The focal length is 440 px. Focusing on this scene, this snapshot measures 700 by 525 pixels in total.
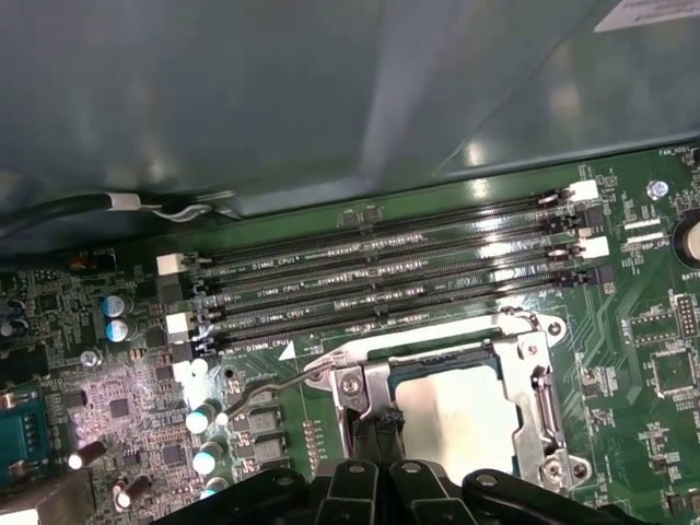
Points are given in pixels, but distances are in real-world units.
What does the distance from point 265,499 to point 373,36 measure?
9.2cm

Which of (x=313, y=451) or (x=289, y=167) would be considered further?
(x=313, y=451)

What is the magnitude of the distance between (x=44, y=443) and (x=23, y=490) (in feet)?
0.054

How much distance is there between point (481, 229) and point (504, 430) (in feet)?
0.250

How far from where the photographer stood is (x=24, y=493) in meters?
0.145

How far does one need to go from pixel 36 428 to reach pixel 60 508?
0.031 m

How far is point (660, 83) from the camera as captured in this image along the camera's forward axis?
100 mm

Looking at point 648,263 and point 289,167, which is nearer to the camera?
point 289,167

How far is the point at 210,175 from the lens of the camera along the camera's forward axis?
4.68 inches

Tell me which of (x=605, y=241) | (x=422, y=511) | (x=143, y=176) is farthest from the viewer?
(x=605, y=241)

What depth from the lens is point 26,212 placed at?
0.346 ft

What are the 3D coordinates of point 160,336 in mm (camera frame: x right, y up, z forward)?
(-72, -26, 164)

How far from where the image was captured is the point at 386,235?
0.167m

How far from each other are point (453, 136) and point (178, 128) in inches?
2.69

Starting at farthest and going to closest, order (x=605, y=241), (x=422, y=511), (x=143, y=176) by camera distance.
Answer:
(x=605, y=241)
(x=143, y=176)
(x=422, y=511)

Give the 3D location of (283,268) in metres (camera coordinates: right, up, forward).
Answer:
(-0.025, 0.000, 0.165)

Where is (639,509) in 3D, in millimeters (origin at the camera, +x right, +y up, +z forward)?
(115, -95, 169)

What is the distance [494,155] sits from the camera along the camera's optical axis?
146 mm

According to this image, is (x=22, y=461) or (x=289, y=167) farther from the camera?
(x=22, y=461)

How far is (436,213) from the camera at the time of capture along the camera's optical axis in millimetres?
168

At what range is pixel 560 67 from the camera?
8.1cm

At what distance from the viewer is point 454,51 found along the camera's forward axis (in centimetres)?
7.0

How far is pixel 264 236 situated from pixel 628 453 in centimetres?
16.7
